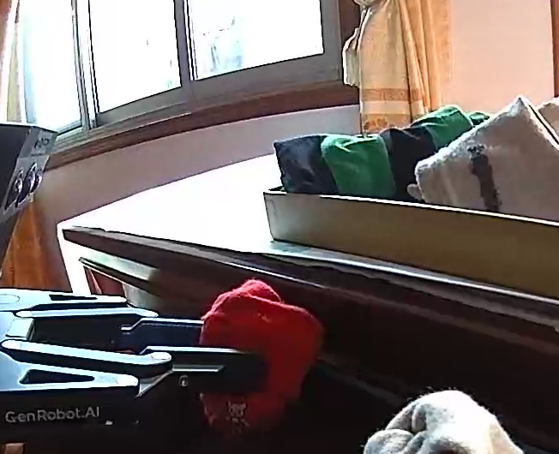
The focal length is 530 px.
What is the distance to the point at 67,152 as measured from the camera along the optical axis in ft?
6.702

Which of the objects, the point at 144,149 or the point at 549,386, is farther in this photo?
the point at 144,149

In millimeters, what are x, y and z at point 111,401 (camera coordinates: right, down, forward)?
(-58, 53, 163)

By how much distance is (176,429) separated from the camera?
1.213 ft

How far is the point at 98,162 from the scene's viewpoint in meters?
1.950

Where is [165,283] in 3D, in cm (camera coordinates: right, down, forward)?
(-9.1, 3.9, 40.9)

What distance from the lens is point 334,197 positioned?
0.890 ft

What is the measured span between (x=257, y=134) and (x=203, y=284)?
4.114 feet

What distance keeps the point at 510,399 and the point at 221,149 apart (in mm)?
1528

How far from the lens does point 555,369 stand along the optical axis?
0.153 metres

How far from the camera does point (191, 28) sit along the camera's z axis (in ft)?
5.732

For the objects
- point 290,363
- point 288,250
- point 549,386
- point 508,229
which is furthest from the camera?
point 288,250

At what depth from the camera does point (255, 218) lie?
405 mm

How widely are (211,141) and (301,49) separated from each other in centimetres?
38.8

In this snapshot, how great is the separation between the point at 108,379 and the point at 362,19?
1349 millimetres

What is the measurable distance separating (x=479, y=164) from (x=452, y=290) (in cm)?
8.3

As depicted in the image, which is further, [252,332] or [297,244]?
[297,244]

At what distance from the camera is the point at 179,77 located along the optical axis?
1791mm

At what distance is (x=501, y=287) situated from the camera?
7.47 inches

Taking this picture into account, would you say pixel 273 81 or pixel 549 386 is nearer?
pixel 549 386

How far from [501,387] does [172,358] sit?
0.418 ft

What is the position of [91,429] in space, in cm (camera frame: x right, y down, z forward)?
(-6.6, 6.1, 16.0)

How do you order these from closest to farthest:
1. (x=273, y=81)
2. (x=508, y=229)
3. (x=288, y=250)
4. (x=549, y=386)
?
(x=549, y=386)
(x=508, y=229)
(x=288, y=250)
(x=273, y=81)
